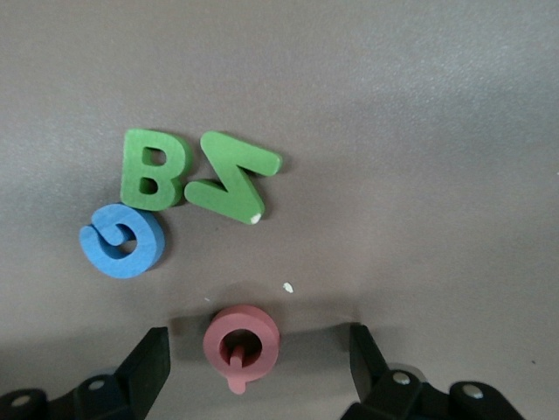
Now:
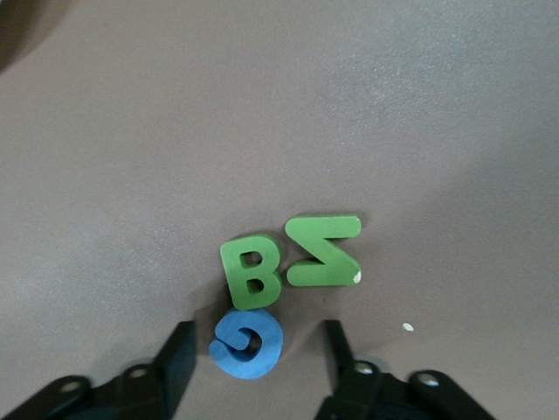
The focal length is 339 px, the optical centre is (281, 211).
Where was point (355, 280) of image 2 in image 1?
[253, 221]
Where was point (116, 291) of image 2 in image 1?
[2, 136]
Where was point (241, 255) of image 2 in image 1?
[146, 149]
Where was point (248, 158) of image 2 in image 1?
[193, 49]
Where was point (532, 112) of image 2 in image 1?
[497, 125]
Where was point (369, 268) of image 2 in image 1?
[274, 216]
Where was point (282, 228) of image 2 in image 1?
[199, 139]
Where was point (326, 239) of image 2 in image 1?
[238, 167]
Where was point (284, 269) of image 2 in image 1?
[186, 182]
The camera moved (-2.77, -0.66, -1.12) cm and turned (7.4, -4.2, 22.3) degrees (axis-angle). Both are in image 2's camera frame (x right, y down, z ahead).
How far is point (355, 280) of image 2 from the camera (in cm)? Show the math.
In image 1: (253, 221)
Lens distortion: small
Corrected for the turn = (253, 221) rotated by (-7.4, 4.2, -22.3) degrees = (292, 269)
Disparity in x = 292 - 355 = -63 px
Pixels from centre = 292 - 281 = 11 px
Depth = (focal length · move right - pixels from centre · move ahead) / disparity = (339 · (-2.77) - 11 · (-1.12)) / (-63) = (-939.03 - (-12.32)) / (-63) = -926.71 / (-63) = 14.7 cm
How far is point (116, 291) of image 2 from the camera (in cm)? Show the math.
In image 1: (2, 136)
Lens distortion: small
Corrected for the turn = (2, 136) rotated by (-7.4, 4.2, -22.3) degrees = (42, 283)
Disparity in x = 42 - 116 = -74 px
Pixels from centre = 42 - 281 = -239 px
Depth = (focal length · move right - pixels from centre · move ahead) / disparity = (339 · (-2.77) - (-239) · (-1.12)) / (-74) = (-939.03 - 267.68) / (-74) = -1206.71 / (-74) = 16.3 cm
